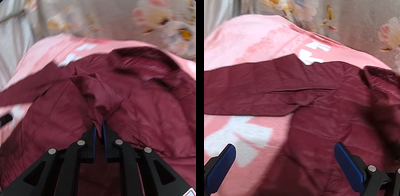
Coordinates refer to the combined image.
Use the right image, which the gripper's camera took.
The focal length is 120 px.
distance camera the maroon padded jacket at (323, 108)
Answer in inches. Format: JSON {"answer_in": 9.0}
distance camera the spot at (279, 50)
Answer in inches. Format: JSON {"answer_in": 14.8}
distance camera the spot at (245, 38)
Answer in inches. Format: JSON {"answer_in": 13.7}
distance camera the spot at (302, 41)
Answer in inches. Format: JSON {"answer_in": 17.8}
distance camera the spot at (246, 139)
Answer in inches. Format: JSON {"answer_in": 6.4}
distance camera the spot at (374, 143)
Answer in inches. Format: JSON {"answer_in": 7.3}
